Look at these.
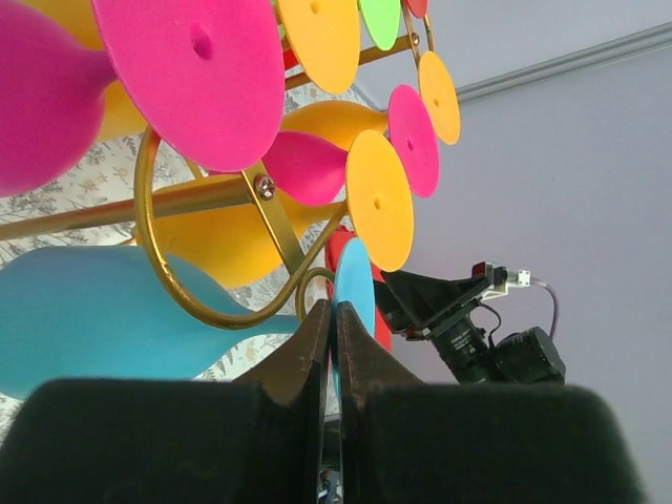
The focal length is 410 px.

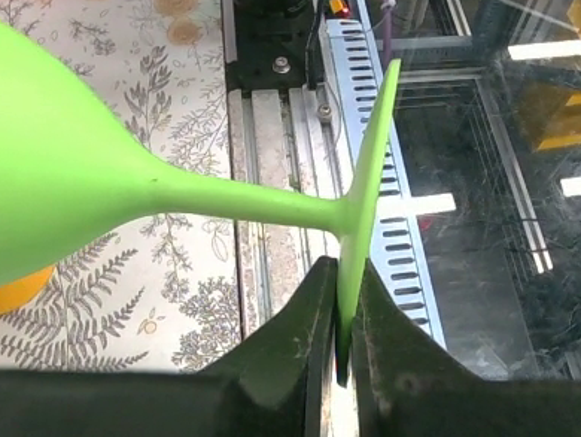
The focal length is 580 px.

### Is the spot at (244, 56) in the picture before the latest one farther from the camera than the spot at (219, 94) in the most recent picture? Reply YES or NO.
NO

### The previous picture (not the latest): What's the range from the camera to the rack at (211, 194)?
about 15 cm

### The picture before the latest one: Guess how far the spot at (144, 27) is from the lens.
about 9 cm

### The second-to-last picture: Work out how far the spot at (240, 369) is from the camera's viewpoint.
about 57 cm

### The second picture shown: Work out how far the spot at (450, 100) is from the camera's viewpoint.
about 47 cm

